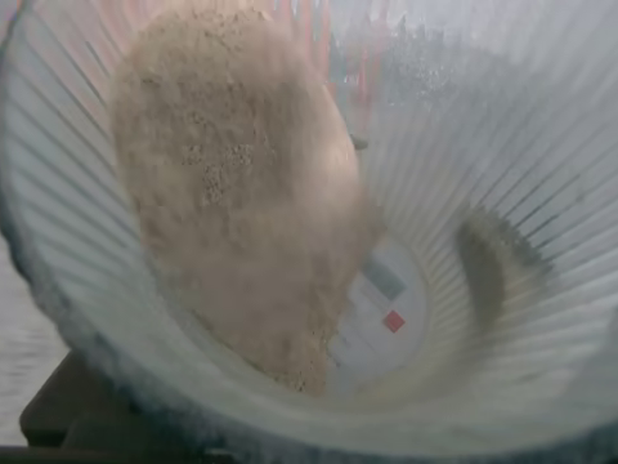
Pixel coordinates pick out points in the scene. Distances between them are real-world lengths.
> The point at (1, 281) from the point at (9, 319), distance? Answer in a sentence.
Taking depth into account, the point at (1, 281) and the point at (9, 319) are 1.8 cm apart.
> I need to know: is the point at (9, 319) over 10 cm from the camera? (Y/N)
Y
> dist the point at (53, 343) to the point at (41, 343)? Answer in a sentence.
The direct distance between the point at (53, 343) and the point at (41, 343) works out to 0.5 cm.
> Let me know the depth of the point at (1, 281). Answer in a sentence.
Relative to the camera, the point at (1, 281) sits at a depth of 19.6 cm.
